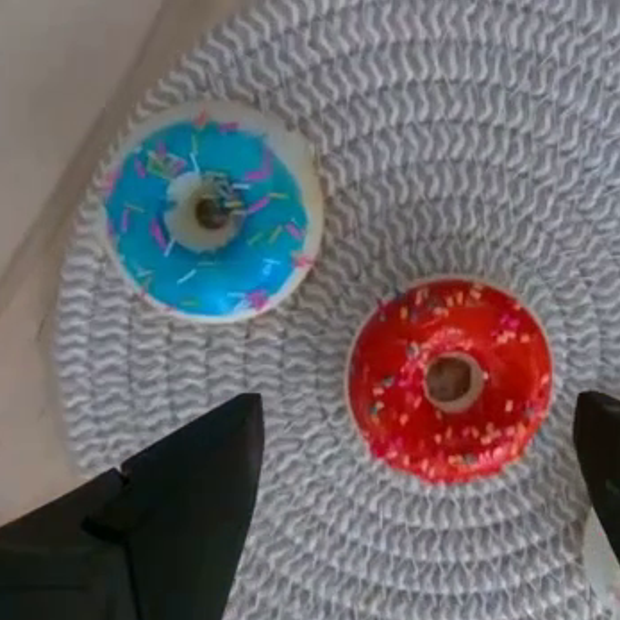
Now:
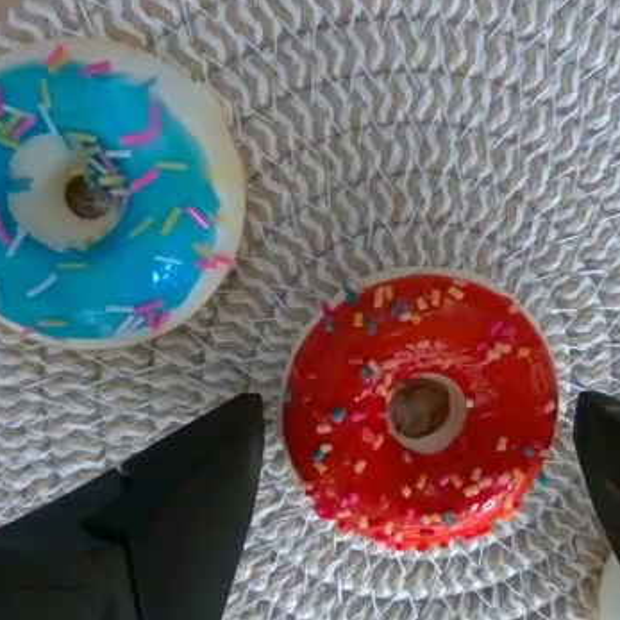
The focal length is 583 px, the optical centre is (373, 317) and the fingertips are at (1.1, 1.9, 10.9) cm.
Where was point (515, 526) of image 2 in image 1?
[519, 475]
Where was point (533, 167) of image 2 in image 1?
[540, 195]
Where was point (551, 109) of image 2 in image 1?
[556, 152]
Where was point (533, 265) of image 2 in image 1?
[539, 271]
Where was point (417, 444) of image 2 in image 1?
[445, 404]
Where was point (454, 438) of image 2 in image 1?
[474, 401]
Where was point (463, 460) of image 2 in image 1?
[480, 417]
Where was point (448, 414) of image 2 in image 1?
[470, 383]
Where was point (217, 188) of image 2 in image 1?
[306, 210]
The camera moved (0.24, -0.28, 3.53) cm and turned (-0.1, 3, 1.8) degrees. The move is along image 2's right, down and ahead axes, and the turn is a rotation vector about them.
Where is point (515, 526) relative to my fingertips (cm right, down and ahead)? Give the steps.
In image 1: (519, 475)
Lens distortion: small
Corrected for the turn = (519, 475) rotated by (0.1, -3, -1.8) degrees = (492, 468)
Parallax in y = 468 - 526 = -58 px
Pixels from centre = 468 - 317 = 151 px
Depth = (focal length * move down - pixels from centre * move ahead) / parallax = (583 * (-0.28) - 151 * 3.53) / (-58) = (-163.24 - 533.03) / (-58) = -696.27 / (-58) = 12.0 cm
Right of the camera = (x - centre x) * depth / focal length = (515 - 373) * 12.0 / 583 = 2.9 cm
Down from the camera = (y - centre y) * depth / focal length = (526 - 317) * 12.0 / 583 = 4.3 cm
Offset = (right, down, depth) - fingertips = (2.9, 4.3, 12.0) - (1.1, 1.9, 10.9) = (1.8, 2.4, 1.1) cm
If I closed now, would that point be between the fingertips? no
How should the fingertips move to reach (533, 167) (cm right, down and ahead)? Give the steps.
In image 1: (540, 195)
Lens distortion: small
Corrected for the turn = (540, 195) rotated by (0.1, -3, -1.8) degrees = (504, 191)
Parallax in x = 504 - 533 = -29 px
Pixels from centre = 504 - 373 = 131 px
Depth = (focal length * move right - pixels from centre * move ahead) / parallax = (583 * 0.24 - 131 * 3.53) / (-29) = (139.92 - 462.43) / (-29) = -322.51 / (-29) = 11.1 cm
Right of the camera = (x - centre x) * depth / focal length = (533 - 373) * 11.1 / 583 = 3.0 cm
Down from the camera = (y - centre y) * depth / focal length = (167 - 317) * 11.1 / 583 = -2.9 cm
Offset = (right, down, depth) - fingertips = (3.0, -2.9, 11.1) - (1.1, 1.9, 10.9) = (1.9, -4.8, 0.2) cm
If I closed now, would that point be between the fingertips? no
